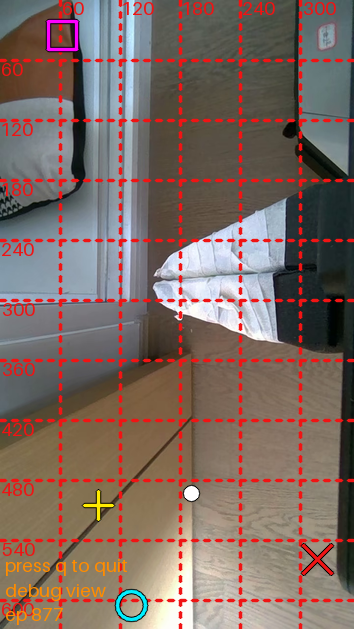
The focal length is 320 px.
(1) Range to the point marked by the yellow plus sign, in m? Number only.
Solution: 0.414
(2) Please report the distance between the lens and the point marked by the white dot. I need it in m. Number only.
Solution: 0.758
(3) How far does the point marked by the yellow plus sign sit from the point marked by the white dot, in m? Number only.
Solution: 0.409
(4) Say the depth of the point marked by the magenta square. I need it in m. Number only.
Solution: 0.681
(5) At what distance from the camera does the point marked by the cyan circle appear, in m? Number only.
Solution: 0.496
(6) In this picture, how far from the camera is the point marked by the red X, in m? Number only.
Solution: 0.697
